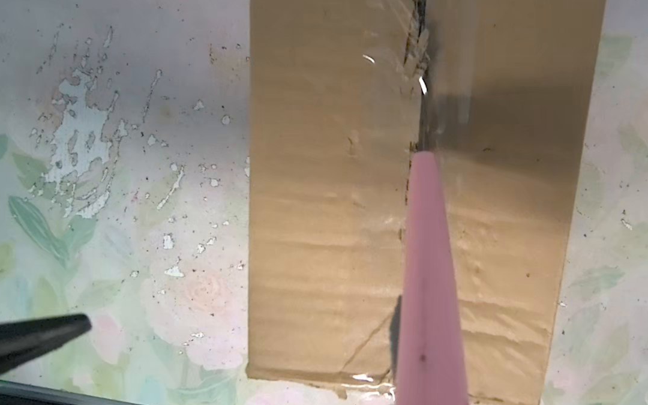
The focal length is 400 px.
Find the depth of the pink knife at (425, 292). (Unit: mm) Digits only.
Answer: 83
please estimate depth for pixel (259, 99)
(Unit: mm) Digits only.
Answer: 168
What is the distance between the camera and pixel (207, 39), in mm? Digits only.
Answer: 356
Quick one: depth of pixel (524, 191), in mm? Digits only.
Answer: 144
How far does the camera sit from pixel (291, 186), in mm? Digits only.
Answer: 169
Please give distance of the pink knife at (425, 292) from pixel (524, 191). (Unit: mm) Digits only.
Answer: 86
